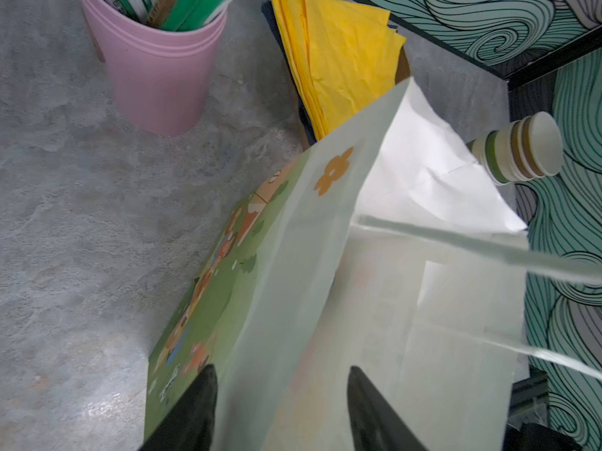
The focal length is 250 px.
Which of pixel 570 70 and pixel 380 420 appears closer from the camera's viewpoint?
pixel 380 420

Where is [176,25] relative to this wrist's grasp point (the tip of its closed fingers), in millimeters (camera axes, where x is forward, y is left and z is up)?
(87, 82, 188)

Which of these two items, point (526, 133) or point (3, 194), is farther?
point (526, 133)

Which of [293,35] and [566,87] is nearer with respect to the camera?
[293,35]

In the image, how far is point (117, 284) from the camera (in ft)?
0.870

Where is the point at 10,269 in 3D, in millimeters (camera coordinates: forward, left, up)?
(224, 286, -40)

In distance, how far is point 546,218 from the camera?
0.700 m

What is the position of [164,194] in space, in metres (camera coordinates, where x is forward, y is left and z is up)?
(0.299, 0.168, 0.035)

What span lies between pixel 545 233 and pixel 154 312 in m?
0.900

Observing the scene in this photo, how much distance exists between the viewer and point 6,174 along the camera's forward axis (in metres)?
0.230

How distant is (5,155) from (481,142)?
0.624 metres

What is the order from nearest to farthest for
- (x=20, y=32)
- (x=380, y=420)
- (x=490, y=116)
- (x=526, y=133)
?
(x=380, y=420)
(x=20, y=32)
(x=526, y=133)
(x=490, y=116)

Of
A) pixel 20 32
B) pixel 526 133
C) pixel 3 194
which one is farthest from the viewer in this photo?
pixel 526 133

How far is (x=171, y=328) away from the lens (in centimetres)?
26.1

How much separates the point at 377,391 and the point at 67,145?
0.354 metres

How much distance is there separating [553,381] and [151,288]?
36.77 inches

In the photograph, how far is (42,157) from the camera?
0.806 feet

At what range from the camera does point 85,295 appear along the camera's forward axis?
0.251 m

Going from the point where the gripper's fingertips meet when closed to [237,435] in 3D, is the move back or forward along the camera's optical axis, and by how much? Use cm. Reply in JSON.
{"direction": "back", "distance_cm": 1.8}

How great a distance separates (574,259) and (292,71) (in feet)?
2.579

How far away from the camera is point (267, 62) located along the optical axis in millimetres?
387

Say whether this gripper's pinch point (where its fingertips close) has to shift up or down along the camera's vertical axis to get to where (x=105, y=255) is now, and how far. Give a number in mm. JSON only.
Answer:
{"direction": "up", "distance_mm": 23}

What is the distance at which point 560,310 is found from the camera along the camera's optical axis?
0.667 meters

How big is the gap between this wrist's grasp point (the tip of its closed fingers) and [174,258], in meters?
0.251

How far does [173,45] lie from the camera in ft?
0.596

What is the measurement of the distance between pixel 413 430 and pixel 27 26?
0.494 m

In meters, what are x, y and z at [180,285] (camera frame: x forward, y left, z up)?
(0.296, 0.148, -0.068)
